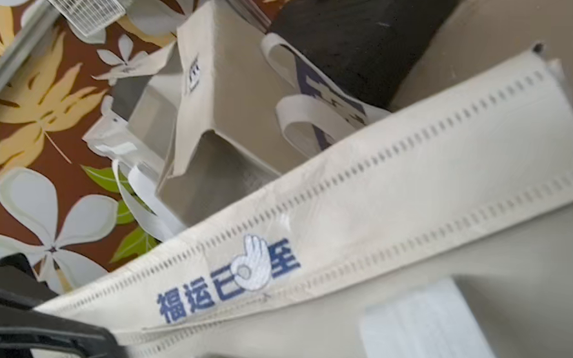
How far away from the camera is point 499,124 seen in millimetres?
121

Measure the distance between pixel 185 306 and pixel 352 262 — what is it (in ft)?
0.189

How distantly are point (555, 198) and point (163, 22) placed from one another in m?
0.828

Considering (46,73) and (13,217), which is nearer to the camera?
(13,217)

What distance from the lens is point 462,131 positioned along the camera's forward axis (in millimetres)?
123

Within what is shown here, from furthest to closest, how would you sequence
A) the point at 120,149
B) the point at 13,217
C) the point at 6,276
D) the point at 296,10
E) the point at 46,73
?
1. the point at 296,10
2. the point at 46,73
3. the point at 13,217
4. the point at 120,149
5. the point at 6,276

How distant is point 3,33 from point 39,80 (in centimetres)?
8.4

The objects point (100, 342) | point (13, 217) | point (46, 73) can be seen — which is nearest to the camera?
point (100, 342)

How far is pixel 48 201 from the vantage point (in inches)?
25.90

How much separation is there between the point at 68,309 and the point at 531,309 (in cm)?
15.4

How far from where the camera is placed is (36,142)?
65.2 centimetres

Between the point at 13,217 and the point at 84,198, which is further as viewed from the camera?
the point at 84,198

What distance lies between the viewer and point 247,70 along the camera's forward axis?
26.4cm

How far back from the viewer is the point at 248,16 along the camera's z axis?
0.942 meters

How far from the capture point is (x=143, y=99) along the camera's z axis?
14.41 inches

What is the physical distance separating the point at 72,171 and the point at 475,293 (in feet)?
2.300

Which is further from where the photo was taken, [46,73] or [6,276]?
[46,73]

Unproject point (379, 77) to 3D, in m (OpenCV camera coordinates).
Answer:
(0.105, -0.115, 0.569)

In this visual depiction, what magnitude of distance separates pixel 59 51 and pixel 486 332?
75.3 cm

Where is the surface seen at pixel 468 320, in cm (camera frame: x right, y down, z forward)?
(4.2, 3.2, 11.4)

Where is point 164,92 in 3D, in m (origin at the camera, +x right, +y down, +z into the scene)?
(-0.107, -0.070, 0.366)

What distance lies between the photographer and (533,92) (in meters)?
0.119

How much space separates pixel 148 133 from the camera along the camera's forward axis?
14.21 inches
